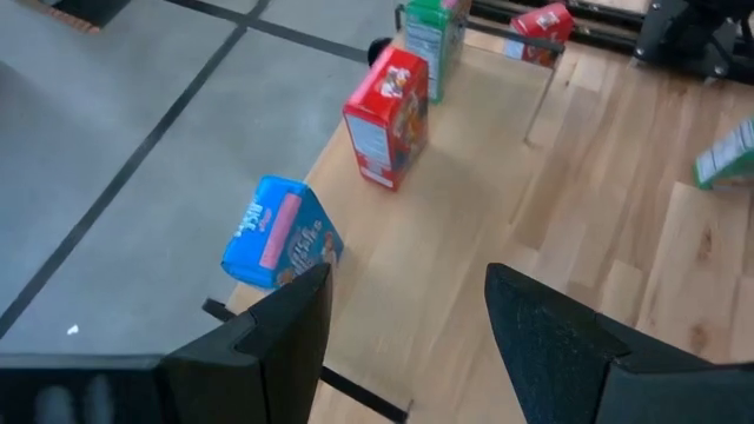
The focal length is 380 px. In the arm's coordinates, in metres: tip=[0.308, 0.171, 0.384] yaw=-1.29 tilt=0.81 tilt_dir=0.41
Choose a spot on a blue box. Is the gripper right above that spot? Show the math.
Blue box: pixel (280, 231)
Spot straight below the gripper: (435, 370)
Error right in the image ≈ -0.095 m
Error up in the image ≈ 0.072 m
Image right, in the arm's axes = (cos(yaw), sin(yaw)) = (cos(-1.29), sin(-1.29)) = (0.277, -0.961)
Image up, in the arm's axes = (-sin(yaw), cos(yaw)) = (0.961, 0.277)
Move = error right * image right + error up * image up = -0.095 * (0.277, -0.961) + 0.072 * (0.961, 0.277) = (0.043, 0.111) m
Target = tip + move = (0.308, 0.171) + (0.043, 0.111) = (0.351, 0.282) m
Length of the move = sqrt(0.043^2 + 0.111^2) = 0.119 m
Lined up (within 0.02 m)? 0.119 >= 0.02, so no
